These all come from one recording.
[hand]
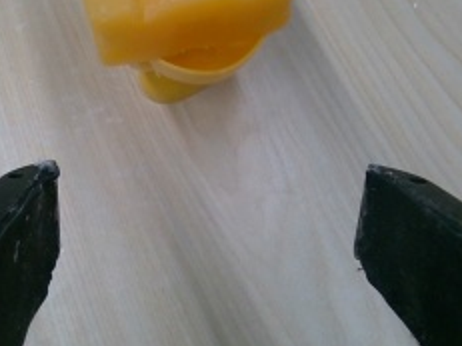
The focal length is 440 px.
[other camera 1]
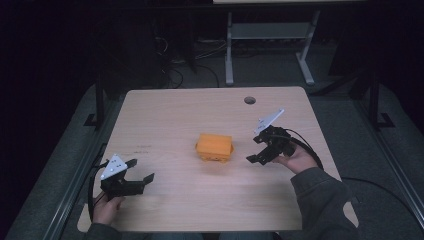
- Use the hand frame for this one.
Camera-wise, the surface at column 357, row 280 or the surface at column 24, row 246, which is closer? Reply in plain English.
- Of the two, the surface at column 357, row 280 and the surface at column 24, row 246, the one nearest the camera is the surface at column 24, row 246.
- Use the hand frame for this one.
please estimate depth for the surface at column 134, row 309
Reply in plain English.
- From the lens, the surface at column 134, row 309 is about 7.2 inches away.
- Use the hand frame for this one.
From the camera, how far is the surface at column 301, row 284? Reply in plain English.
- The camera is separated from the surface at column 301, row 284 by 7.7 inches.
